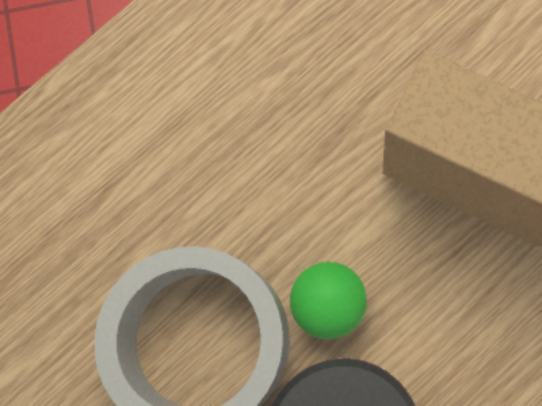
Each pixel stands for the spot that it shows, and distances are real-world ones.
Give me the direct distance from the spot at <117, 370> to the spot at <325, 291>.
4.6 in
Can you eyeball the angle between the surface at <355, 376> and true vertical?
90 degrees
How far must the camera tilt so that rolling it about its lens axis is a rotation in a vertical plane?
81 degrees
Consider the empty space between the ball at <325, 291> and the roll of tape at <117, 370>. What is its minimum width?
0.2 in
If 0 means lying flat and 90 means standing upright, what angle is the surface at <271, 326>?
0 degrees
